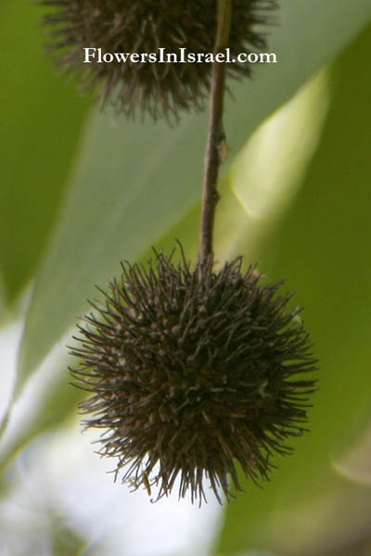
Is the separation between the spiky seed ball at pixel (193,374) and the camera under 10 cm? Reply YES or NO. NO
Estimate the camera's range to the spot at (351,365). about 17.6 cm
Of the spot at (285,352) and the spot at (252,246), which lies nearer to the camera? the spot at (285,352)
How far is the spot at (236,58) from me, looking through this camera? about 16.3 cm
